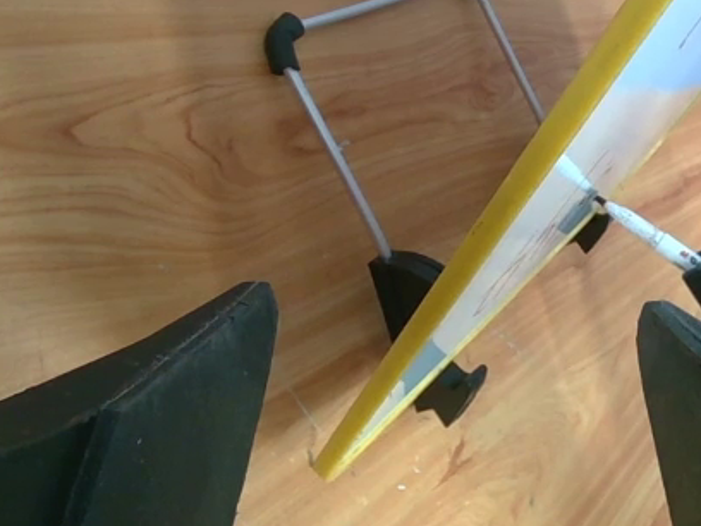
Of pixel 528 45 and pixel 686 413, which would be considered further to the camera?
pixel 528 45

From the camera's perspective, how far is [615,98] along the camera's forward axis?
138 mm

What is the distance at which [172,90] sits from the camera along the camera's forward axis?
25.3cm

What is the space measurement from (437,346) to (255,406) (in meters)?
0.069

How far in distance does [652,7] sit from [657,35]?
0.56 inches

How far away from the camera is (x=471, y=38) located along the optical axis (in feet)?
1.240

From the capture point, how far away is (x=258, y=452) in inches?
10.37

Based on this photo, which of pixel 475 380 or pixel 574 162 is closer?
pixel 574 162

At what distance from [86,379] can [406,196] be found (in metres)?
0.241

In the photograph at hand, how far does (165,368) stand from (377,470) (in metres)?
0.213

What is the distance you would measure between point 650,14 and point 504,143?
0.918ft

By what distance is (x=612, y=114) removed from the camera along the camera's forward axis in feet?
0.497

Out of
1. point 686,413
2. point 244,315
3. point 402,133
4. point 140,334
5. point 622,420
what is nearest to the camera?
point 686,413

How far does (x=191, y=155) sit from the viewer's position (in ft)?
0.839

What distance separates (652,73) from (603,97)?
1.37 inches

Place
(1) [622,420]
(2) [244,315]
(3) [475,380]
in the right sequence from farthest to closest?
(1) [622,420]
(3) [475,380]
(2) [244,315]

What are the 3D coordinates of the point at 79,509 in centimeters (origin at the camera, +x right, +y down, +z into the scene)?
(-2.7, 2.5, 8.1)

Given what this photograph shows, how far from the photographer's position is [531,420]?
1.249 ft

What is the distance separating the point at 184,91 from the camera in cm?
25.7

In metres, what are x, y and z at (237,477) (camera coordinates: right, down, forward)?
(-0.019, 0.037, 0.135)

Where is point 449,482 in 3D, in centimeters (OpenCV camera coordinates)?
(4.5, 9.6, 33.1)

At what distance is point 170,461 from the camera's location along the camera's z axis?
0.103 metres
